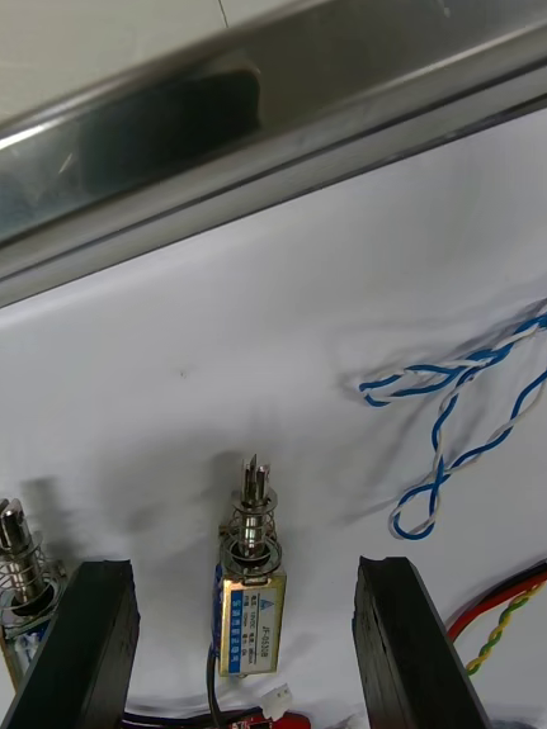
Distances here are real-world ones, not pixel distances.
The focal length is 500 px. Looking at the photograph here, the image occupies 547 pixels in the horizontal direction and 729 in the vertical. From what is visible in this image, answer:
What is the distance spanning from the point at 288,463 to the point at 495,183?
0.233 feet

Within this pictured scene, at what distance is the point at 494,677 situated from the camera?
0.521 feet

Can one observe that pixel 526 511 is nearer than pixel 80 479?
No

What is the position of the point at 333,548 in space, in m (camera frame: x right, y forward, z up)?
(0.015, 0.125, -0.045)

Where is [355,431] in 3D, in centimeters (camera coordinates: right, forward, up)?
(1.8, 11.2, -1.5)

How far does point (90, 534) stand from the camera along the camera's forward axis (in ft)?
0.36

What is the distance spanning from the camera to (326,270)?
3.78 inches

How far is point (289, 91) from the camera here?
5.7 cm

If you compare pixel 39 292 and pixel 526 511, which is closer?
pixel 39 292

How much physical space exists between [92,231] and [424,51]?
4.7 cm

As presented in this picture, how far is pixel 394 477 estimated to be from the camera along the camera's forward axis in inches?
4.71

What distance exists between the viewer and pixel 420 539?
0.424 feet

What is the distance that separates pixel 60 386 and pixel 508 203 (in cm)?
9.4

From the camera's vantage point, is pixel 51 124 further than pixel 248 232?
No

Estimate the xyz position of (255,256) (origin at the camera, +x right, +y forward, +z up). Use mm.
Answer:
(-3, 92, 20)

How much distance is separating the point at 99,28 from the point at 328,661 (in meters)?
0.16

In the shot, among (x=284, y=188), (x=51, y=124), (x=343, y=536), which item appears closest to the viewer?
(x=51, y=124)

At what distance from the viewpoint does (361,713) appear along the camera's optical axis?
0.15m

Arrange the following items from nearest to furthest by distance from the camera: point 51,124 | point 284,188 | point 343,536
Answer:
point 51,124 < point 284,188 < point 343,536

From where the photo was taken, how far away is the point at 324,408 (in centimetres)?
10.9

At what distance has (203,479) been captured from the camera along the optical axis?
0.11 m

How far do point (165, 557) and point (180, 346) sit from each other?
5.3 cm

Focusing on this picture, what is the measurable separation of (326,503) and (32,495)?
65mm
